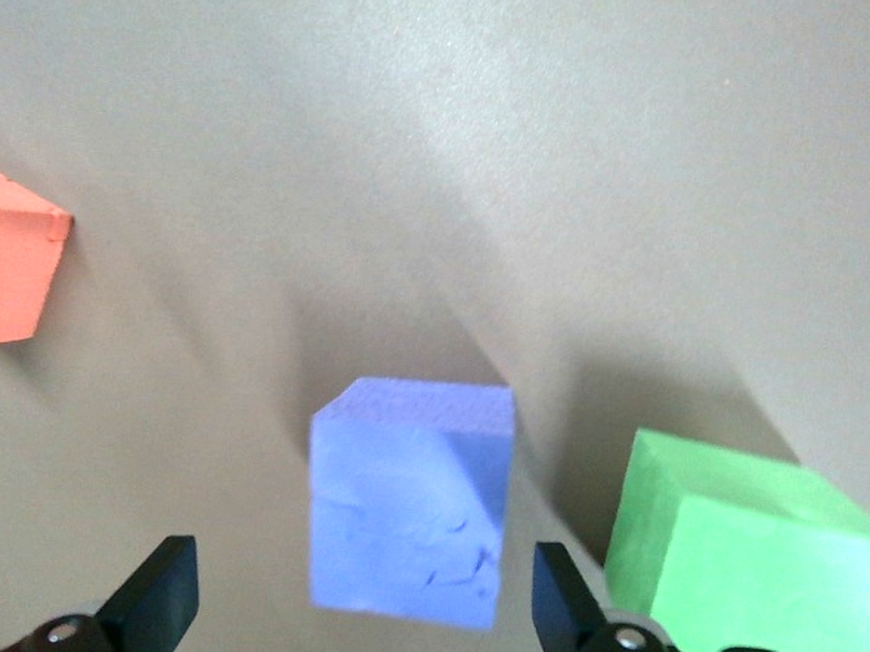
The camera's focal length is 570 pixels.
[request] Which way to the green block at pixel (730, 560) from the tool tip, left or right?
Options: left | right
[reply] right
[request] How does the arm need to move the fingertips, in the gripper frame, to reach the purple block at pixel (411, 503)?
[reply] right by 1.3 cm, then up by 1.7 cm, then forward by 0.8 cm
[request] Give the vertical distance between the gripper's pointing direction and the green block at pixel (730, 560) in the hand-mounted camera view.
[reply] up by 0.6 cm
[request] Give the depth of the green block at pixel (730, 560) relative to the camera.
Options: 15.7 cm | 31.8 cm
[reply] 15.7 cm
